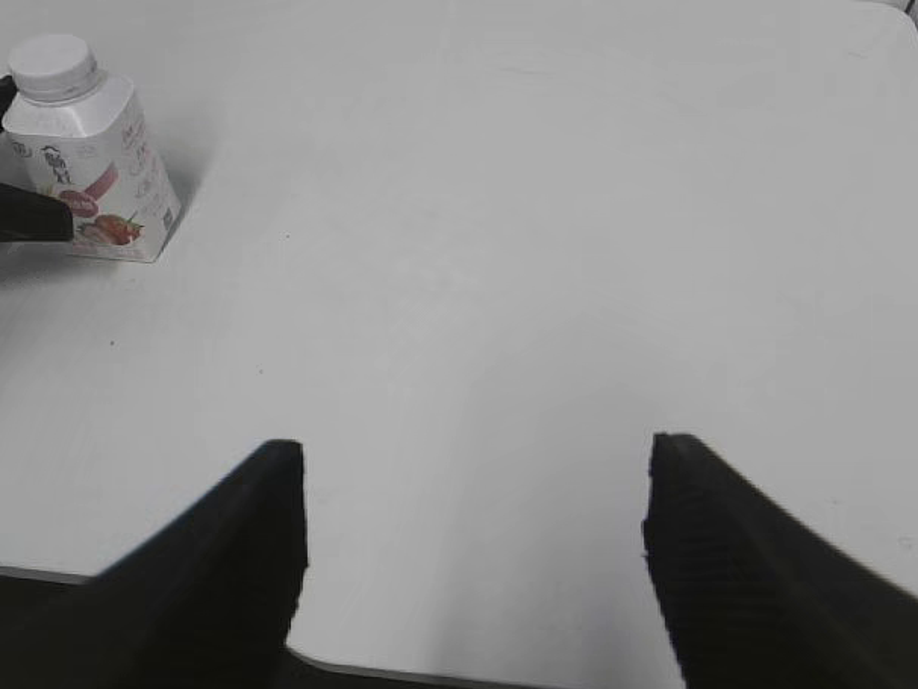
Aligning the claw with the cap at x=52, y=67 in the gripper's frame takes 204 mm to the left and 41 mm up.
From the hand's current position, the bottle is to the left.
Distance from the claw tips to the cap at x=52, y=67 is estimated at 361 mm.
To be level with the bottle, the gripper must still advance 295 mm.
